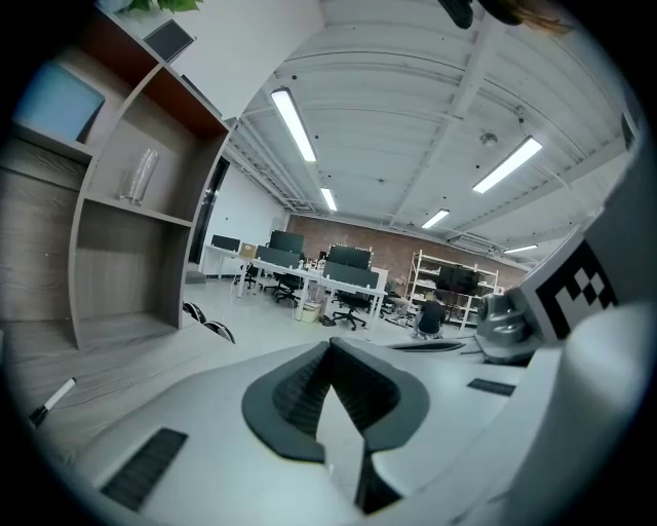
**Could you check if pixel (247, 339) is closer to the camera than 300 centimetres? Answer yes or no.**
Yes

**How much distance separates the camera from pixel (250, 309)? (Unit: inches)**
86.6 inches

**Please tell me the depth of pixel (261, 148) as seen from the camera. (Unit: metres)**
2.341 metres

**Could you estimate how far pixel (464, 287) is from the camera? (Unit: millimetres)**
3533 millimetres

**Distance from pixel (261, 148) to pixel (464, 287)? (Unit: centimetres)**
596.0 centimetres

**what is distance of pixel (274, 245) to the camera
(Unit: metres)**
2.542 metres

